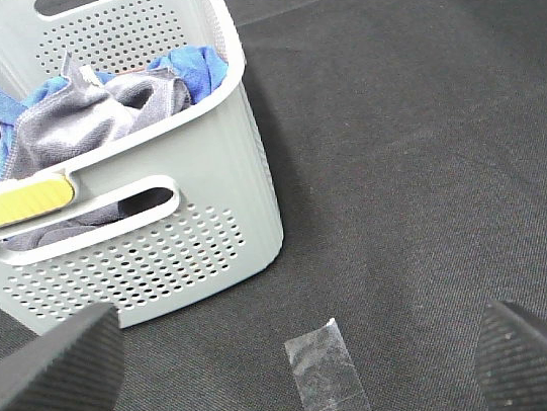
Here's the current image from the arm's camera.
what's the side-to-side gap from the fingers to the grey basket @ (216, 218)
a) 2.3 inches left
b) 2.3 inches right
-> a)
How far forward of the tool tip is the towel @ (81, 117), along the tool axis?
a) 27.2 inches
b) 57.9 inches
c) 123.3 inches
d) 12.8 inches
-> d)
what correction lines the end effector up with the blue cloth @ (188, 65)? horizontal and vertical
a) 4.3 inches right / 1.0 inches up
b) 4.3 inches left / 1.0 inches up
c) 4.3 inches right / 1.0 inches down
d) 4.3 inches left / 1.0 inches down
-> b)
